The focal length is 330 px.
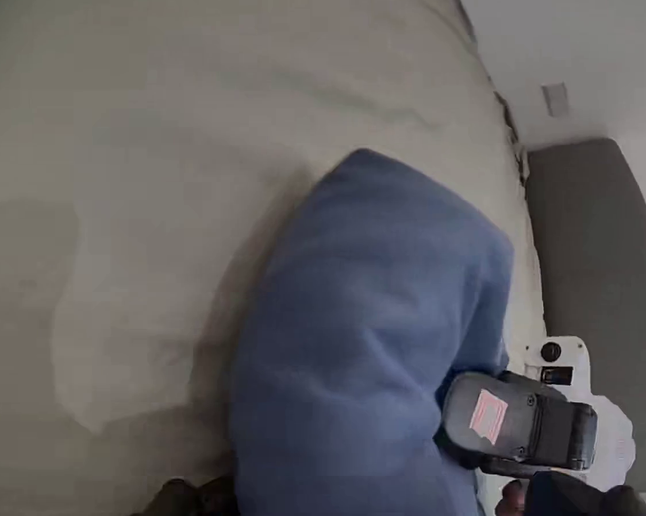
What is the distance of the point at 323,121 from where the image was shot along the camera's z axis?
0.153 metres

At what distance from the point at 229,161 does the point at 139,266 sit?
1.83 inches

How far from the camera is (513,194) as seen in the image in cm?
74.6

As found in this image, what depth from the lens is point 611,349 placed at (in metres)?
0.684

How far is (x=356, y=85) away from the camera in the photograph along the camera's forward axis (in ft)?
0.615

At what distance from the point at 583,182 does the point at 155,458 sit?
153.3cm

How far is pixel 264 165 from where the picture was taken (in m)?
0.119

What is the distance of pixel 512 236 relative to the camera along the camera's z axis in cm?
59.6

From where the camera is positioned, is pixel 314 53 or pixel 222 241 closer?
pixel 222 241

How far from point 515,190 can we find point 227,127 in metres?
0.919

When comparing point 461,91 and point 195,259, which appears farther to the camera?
point 461,91

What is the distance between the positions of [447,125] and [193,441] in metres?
0.374

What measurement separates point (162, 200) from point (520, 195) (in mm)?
1095

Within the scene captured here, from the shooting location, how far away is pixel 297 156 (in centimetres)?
13.4

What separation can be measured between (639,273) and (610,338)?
27.1cm

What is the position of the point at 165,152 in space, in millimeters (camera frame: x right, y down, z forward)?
(-47, -32, 89)

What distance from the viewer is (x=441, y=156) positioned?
0.291m

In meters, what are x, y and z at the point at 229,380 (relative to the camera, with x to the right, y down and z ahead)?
(-0.029, 0.035, 0.092)

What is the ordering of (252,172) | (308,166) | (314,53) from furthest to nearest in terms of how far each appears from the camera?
(314,53), (308,166), (252,172)

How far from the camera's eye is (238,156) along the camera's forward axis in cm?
11.0

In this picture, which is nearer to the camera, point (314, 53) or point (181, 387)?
point (181, 387)

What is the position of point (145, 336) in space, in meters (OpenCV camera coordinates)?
(-0.046, 0.017, 0.076)

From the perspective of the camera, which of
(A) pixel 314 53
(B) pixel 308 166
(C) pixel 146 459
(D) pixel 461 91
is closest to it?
(C) pixel 146 459
